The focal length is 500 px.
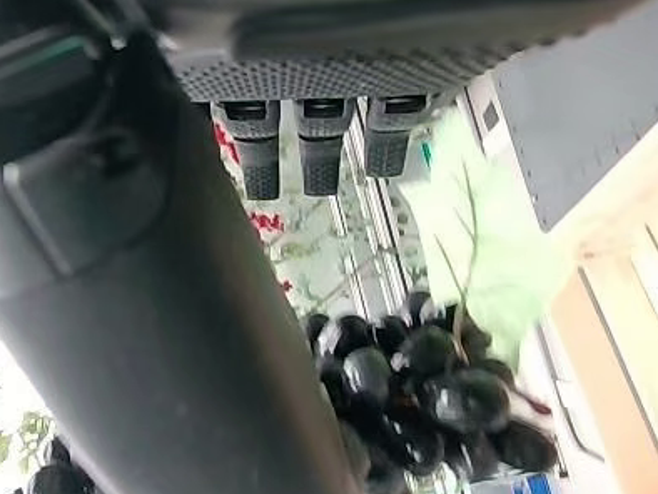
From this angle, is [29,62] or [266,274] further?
[266,274]

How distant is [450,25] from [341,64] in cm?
1.6

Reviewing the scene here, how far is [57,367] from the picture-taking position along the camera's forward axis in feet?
0.186

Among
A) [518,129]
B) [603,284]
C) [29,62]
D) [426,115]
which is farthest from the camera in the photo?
[518,129]

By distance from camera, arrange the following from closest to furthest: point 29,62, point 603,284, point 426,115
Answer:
point 29,62 → point 426,115 → point 603,284

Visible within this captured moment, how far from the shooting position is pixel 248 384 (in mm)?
68

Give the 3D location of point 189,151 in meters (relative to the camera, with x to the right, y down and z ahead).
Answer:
(-0.016, -0.011, 0.057)

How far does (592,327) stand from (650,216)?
165 millimetres

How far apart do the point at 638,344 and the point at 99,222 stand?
776 millimetres

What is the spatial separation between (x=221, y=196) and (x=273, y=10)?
0.073ft

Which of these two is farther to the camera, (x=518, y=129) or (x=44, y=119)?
(x=518, y=129)

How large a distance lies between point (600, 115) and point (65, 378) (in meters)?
0.810

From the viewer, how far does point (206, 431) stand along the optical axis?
0.218ft

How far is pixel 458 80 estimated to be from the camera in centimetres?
7.8

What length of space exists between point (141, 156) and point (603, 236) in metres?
0.689

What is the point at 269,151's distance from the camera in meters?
0.160

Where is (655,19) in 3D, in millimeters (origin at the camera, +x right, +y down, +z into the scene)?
(353, -251, 611)

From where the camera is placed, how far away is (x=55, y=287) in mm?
52

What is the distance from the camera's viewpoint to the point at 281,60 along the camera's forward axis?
0.064m

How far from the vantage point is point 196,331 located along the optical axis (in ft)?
0.200

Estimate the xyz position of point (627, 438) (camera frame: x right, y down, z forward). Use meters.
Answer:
(0.359, 0.234, 0.674)

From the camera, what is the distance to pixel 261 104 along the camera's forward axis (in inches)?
5.23

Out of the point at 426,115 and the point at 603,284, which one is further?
the point at 603,284
